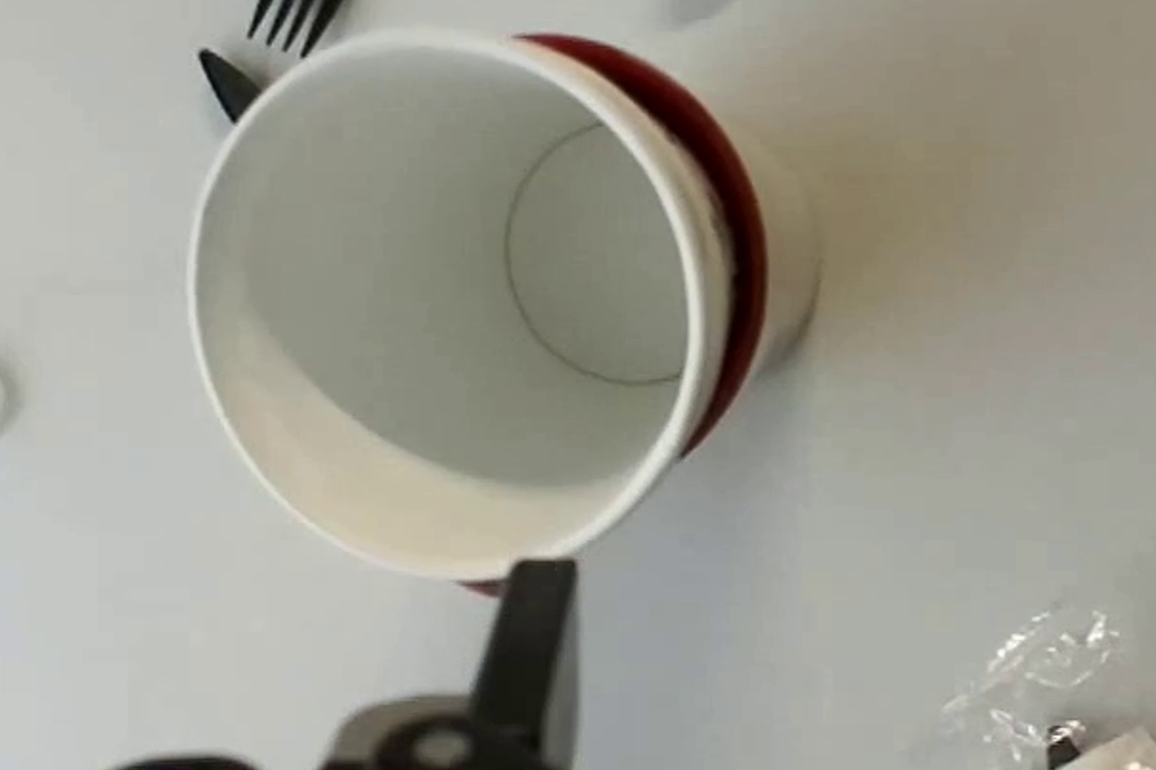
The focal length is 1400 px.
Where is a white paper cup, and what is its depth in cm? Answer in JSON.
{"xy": [504, 265], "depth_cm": 32.5}
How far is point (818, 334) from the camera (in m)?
0.36
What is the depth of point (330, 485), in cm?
24.2
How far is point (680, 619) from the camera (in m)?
0.38
